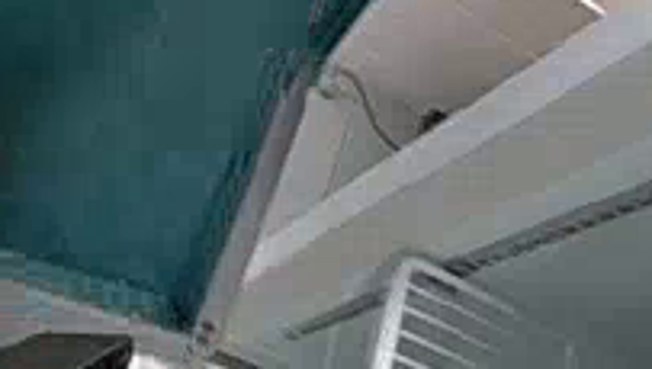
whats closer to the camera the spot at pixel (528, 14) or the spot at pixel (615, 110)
spot at pixel (615, 110)

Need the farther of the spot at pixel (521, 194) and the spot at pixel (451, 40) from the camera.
spot at pixel (451, 40)

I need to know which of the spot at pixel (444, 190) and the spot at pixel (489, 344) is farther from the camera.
spot at pixel (489, 344)

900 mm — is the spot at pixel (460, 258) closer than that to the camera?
Yes.

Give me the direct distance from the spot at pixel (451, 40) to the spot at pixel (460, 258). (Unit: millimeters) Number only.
910

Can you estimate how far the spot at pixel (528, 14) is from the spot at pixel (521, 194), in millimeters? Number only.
916

